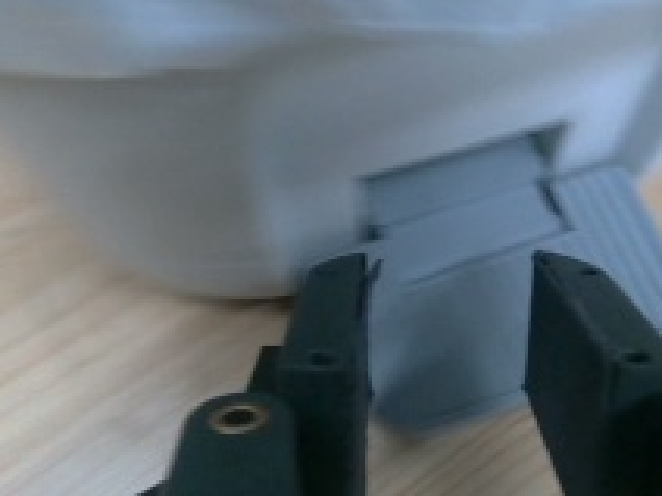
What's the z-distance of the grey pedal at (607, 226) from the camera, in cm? 11.6 cm
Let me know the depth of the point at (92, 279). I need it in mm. 146 mm
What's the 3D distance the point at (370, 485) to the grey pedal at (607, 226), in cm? 6.3 cm
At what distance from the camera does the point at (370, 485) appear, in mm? 123 mm
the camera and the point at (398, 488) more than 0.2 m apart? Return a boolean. False
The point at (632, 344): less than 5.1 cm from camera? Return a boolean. False
